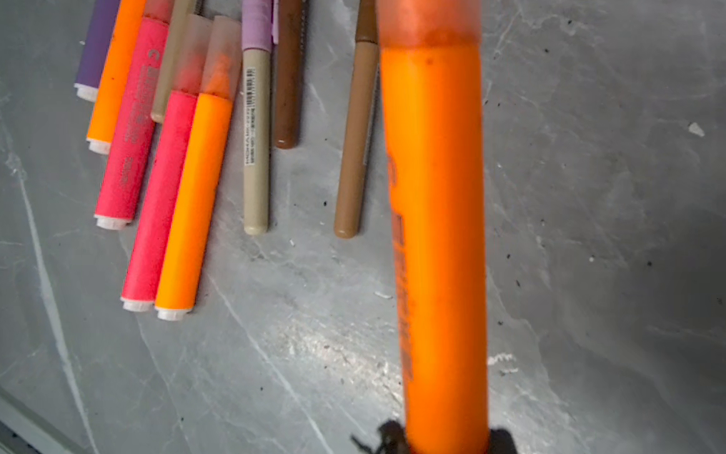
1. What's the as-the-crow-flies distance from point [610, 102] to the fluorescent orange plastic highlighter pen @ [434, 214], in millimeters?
144 mm
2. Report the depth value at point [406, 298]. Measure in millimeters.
76 mm
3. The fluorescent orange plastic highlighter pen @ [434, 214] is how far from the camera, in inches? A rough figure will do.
3 in
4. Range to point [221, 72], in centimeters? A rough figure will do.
24 cm
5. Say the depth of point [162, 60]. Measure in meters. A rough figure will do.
0.25 m
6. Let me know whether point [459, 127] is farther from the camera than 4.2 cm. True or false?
true
